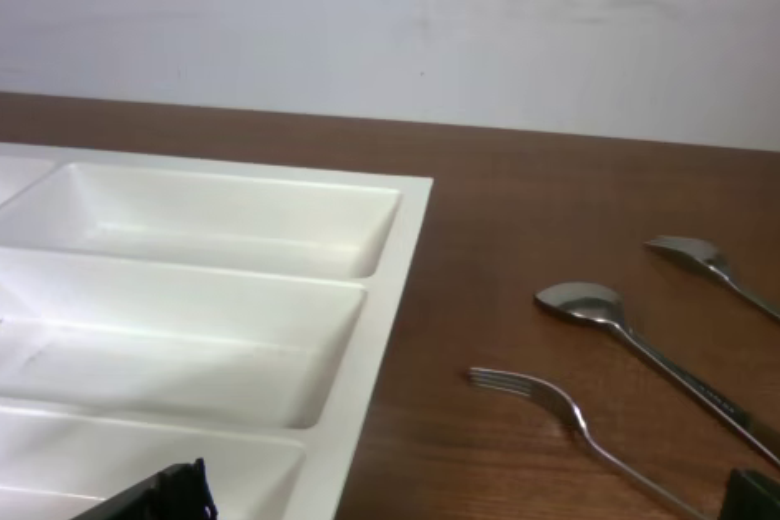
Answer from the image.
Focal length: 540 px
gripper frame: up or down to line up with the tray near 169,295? Down
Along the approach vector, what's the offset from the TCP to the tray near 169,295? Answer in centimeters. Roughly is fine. 21 centimeters
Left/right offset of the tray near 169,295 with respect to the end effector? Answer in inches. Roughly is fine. 7 inches to the left
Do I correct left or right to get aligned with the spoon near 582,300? Right
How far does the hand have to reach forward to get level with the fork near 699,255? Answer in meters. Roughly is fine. 0.30 meters
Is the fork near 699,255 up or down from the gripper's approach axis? Down
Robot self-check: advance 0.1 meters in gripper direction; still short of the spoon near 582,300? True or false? True
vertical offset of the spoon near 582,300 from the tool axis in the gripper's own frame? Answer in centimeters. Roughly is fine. 8 centimeters down
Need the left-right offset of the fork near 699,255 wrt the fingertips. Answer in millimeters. 175 millimeters to the right
